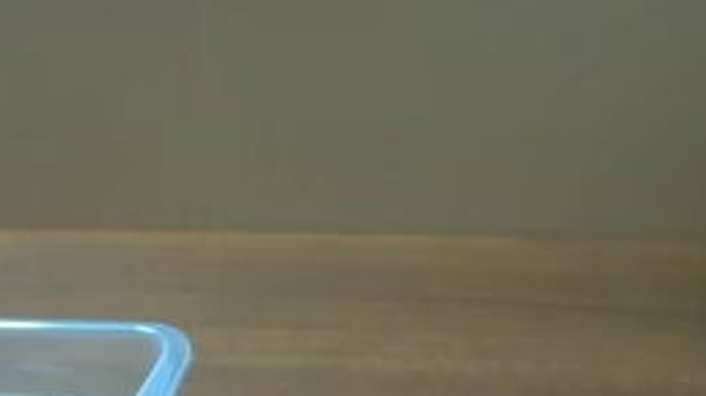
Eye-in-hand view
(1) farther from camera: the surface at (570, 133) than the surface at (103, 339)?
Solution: Yes
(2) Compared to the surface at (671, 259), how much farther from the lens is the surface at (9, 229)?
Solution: ~11.4 cm
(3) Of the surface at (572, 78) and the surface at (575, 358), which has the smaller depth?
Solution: The surface at (575, 358)
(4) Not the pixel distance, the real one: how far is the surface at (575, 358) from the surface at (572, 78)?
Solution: ~19.7 cm
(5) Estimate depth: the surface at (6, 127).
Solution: ~66.1 cm
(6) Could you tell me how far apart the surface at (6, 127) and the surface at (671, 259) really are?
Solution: ~47.5 cm
